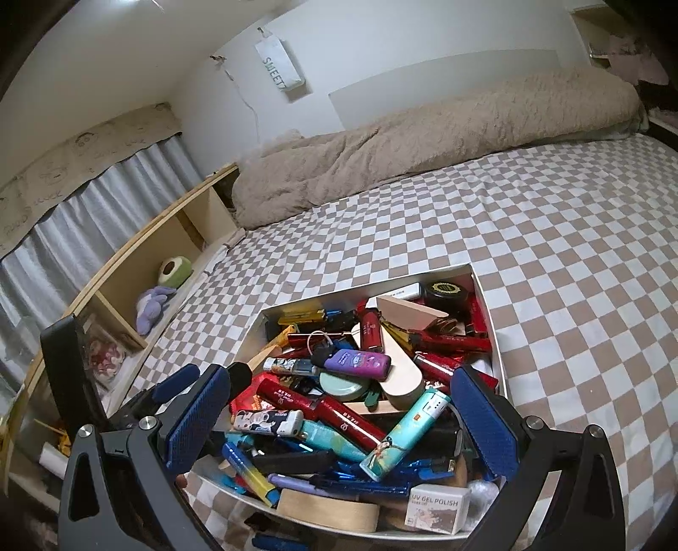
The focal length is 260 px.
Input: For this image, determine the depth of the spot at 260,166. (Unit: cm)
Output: ~99.0 cm.
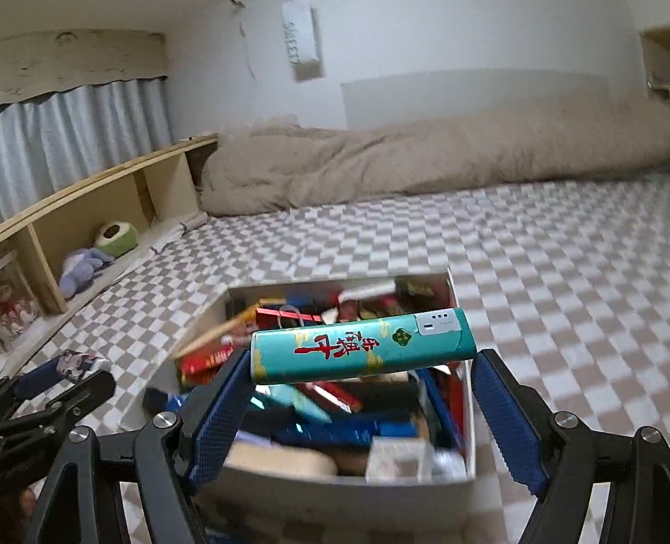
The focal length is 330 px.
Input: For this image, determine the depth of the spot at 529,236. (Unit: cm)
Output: ~60.2 cm.
